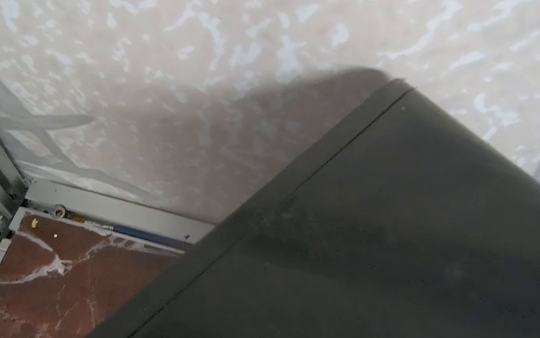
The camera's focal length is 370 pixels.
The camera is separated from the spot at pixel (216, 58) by 7.6 in.
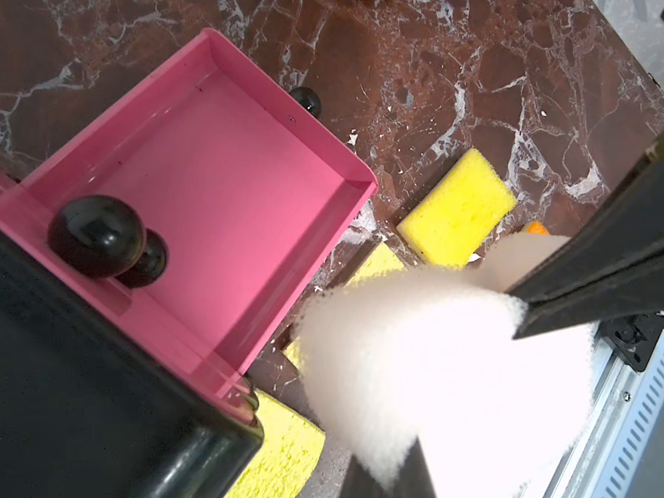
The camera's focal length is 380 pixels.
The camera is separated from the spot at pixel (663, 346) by 15.9 in.
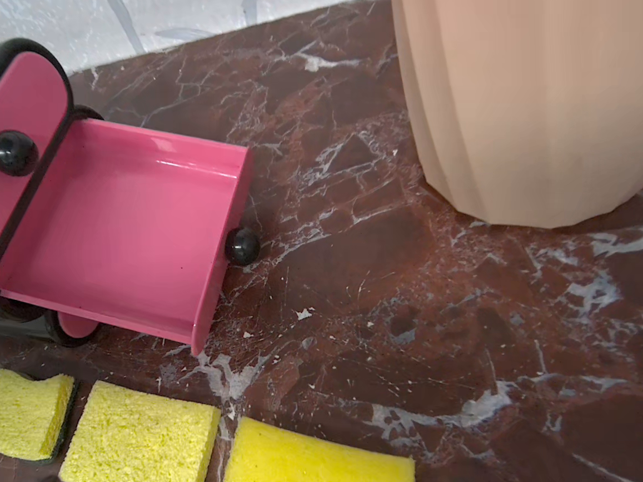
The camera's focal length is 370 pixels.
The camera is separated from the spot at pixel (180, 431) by 10.0 in.
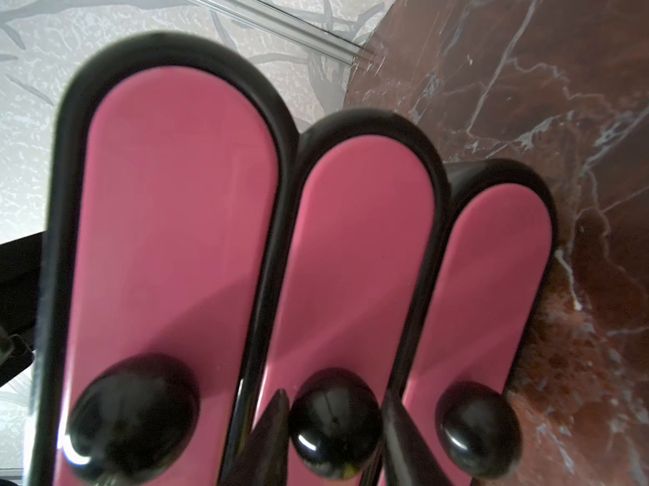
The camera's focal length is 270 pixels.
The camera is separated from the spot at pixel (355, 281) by 3.8 in.
